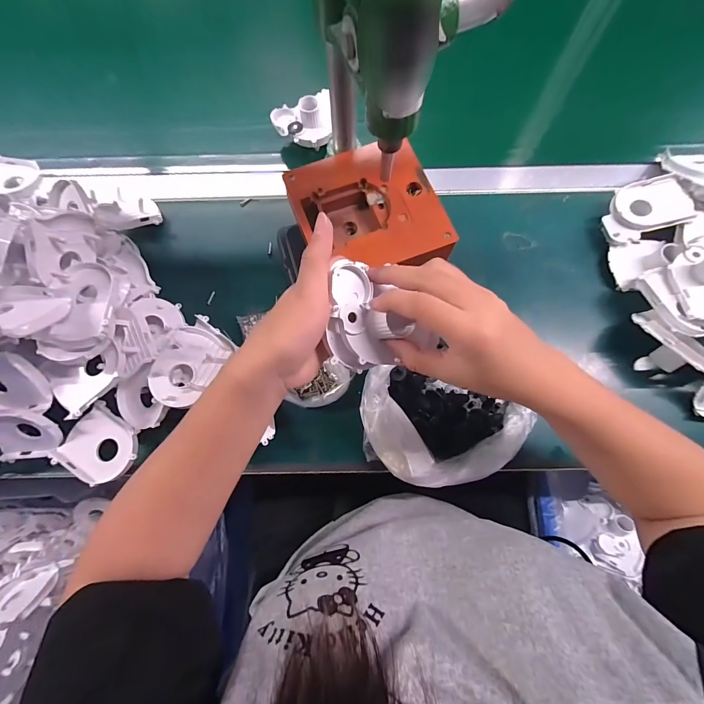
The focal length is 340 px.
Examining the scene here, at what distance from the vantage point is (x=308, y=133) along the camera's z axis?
448mm

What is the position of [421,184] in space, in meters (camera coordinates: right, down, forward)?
(0.076, -0.184, 0.376)

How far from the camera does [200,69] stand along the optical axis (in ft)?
3.55

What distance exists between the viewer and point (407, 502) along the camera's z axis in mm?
405

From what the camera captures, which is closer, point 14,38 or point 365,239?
point 365,239

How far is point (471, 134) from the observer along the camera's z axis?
998 millimetres

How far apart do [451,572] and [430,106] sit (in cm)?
114.9

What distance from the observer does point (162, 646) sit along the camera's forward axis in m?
0.18

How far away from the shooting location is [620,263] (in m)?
0.41

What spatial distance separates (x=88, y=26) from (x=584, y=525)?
63.67 inches

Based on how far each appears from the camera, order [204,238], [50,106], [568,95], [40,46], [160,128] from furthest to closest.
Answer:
[160,128]
[50,106]
[40,46]
[568,95]
[204,238]

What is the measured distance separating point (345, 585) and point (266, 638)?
0.06 m

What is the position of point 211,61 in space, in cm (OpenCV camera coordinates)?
(-44.1, -91.2, 107.6)

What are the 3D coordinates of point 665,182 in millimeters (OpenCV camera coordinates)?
(377, -204, 411)

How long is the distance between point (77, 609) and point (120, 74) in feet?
4.57

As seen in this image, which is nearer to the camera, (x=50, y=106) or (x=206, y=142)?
(x=50, y=106)

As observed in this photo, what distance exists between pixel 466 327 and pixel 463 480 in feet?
0.71

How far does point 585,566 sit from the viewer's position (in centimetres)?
24.6

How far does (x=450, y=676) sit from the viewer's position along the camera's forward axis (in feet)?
0.64

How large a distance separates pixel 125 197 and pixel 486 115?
3.097ft

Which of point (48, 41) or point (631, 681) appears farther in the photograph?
point (48, 41)

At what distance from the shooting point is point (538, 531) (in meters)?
0.49

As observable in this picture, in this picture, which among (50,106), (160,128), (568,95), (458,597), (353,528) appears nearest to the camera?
(458,597)
